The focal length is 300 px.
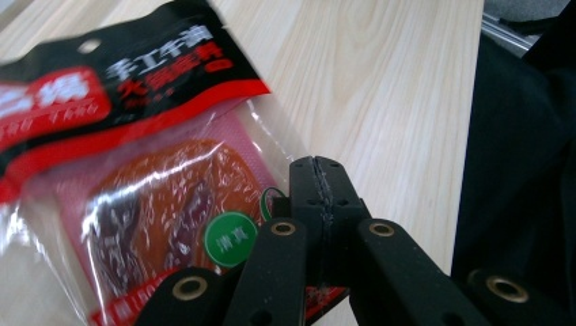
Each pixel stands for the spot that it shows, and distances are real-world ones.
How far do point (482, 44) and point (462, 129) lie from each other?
0.135 metres

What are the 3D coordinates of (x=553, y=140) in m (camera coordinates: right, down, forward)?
(0.193, -0.016, 0.212)

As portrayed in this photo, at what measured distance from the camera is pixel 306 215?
0.077 m

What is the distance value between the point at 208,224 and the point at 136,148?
0.128 ft

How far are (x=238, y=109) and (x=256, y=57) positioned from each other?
3.5 centimetres

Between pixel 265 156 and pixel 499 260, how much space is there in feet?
0.578

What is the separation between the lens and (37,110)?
10.4cm

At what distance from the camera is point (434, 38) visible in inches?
6.72

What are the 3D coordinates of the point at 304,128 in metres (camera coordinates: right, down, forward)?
(0.008, -0.016, 0.138)

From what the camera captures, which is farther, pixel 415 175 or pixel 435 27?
pixel 435 27

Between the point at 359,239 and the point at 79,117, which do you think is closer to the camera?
the point at 359,239

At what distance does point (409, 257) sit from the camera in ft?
0.200

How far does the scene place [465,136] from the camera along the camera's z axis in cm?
15.3

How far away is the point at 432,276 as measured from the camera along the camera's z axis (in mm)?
55

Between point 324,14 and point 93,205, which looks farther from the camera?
point 324,14

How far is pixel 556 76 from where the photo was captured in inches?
9.77

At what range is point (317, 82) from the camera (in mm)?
147

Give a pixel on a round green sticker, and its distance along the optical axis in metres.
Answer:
[232,241], 0.101 metres
